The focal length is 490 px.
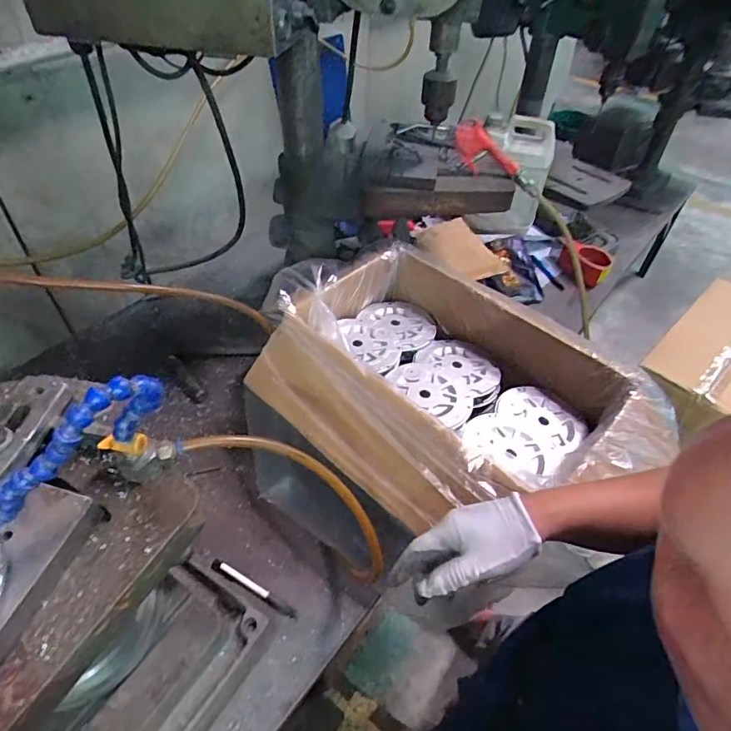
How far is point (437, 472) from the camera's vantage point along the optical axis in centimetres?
58.2

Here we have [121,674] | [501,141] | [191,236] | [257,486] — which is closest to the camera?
[121,674]

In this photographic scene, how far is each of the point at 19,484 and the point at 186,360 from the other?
652 millimetres

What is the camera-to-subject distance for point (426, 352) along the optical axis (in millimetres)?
798

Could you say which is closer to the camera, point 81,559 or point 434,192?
point 81,559

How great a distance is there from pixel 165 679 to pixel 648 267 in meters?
2.178

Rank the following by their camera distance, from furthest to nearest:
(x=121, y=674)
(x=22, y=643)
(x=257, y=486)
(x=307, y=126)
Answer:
(x=307, y=126) → (x=257, y=486) → (x=121, y=674) → (x=22, y=643)

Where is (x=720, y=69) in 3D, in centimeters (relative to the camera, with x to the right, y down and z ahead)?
(99.6, -83.0, 137.9)

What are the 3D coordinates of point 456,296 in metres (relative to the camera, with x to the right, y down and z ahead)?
(0.157, -0.118, 0.845)

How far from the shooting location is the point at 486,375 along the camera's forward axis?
0.767 meters

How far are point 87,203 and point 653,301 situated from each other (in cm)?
199.9

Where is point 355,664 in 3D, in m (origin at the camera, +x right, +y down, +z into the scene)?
(-0.023, 0.722, 1.185)

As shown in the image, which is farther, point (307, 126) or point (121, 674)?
point (307, 126)

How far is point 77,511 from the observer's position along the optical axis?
37.9 centimetres

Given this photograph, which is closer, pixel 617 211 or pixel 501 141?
pixel 501 141

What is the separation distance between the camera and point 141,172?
1.152 meters

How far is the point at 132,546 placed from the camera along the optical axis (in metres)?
0.387

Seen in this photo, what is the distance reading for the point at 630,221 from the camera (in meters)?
1.639

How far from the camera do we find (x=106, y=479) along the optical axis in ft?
1.398

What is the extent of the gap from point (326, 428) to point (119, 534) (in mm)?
307

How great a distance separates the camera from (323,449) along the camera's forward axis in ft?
2.181

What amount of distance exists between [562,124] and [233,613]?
2.034 meters

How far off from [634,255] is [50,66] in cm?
163.0
